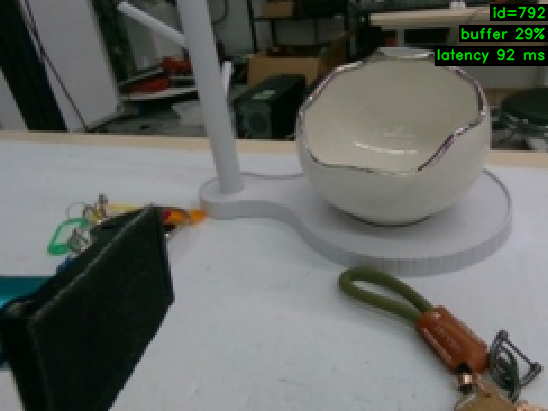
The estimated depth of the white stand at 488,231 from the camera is 0.281m.
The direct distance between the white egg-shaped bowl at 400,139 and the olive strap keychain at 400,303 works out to 0.155m.
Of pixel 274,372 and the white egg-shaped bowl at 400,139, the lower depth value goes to pixel 274,372.
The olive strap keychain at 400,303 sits 0.237m from the camera.
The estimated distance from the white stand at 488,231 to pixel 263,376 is 0.178m.
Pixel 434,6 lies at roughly 1.341m from the camera.
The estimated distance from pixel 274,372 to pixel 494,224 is 0.182m.
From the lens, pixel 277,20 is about 2.930m away.
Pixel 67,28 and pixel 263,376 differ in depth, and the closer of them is pixel 263,376.
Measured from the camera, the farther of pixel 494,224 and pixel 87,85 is pixel 87,85.
